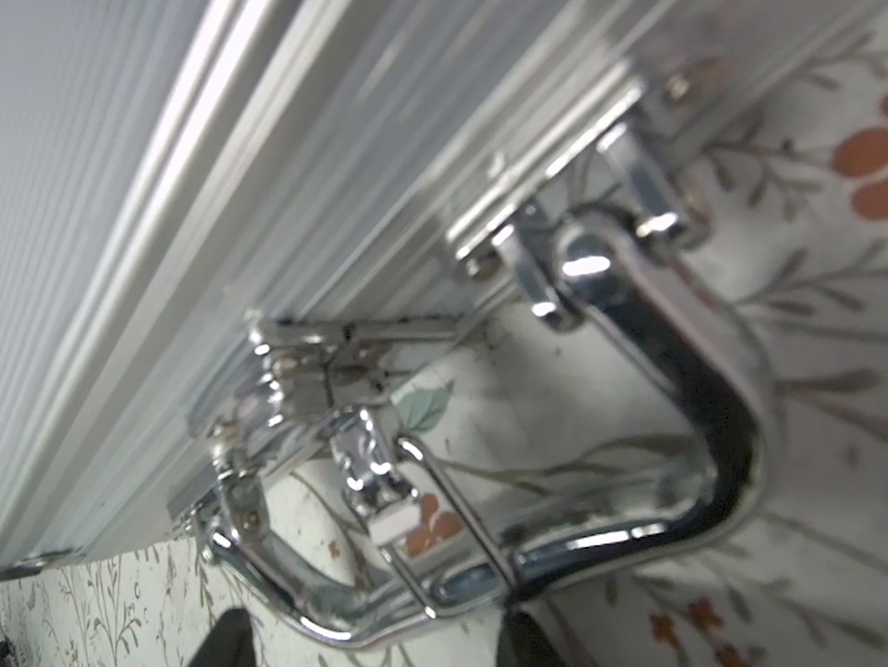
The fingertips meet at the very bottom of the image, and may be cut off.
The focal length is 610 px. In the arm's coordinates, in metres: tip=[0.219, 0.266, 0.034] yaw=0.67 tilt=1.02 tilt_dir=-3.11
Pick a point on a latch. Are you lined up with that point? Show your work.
Latch: pixel (360, 466)
Where the gripper would land if lowered vertically: (437, 630)
Gap right in the picture ≈ 0.000 m
Gap up in the picture ≈ 0.027 m
Picture right, in the arm's axes = (cos(yaw), sin(yaw)) = (cos(0.67), sin(0.67)) = (0.784, 0.621)
Picture up, in the arm's axes = (-sin(yaw), cos(yaw)) = (-0.621, 0.784)
Move = gap right * picture right + gap up * picture up = 0.000 * (0.784, 0.621) + 0.027 * (-0.621, 0.784) = (-0.017, 0.021) m
Goal = tip + move = (0.219, 0.266) + (-0.017, 0.021) = (0.202, 0.287) m
Distance to move = sqrt((-0.017)^2 + 0.021^2) = 0.027 m
Lined up (within 0.02 m)? 0.027 >= 0.02, so no
